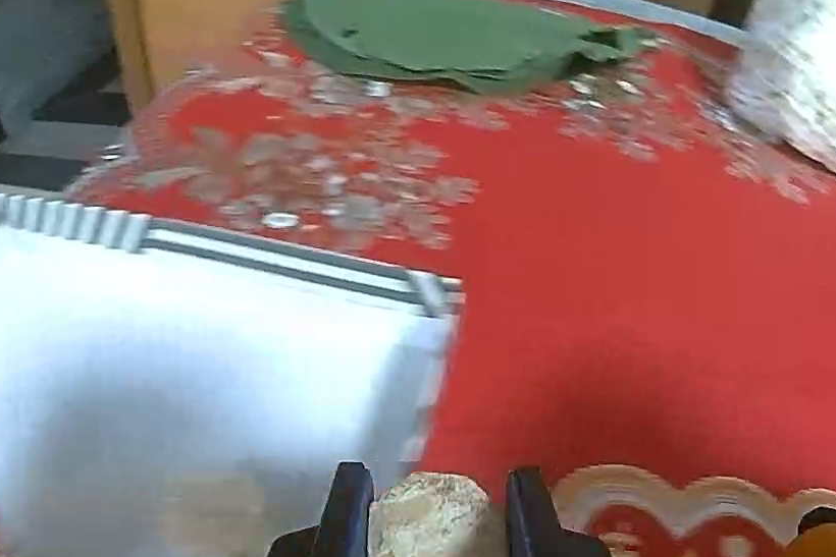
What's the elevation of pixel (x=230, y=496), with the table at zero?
roughly 2.4 cm
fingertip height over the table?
roughly 6.7 cm
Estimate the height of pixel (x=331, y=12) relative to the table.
roughly 1.9 cm
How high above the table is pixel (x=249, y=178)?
roughly 0.0 cm
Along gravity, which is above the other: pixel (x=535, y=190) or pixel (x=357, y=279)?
pixel (x=357, y=279)
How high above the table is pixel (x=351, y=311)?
roughly 1.6 cm
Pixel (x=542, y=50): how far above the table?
roughly 2.7 cm
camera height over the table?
roughly 19.0 cm
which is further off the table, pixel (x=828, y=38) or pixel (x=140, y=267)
pixel (x=828, y=38)
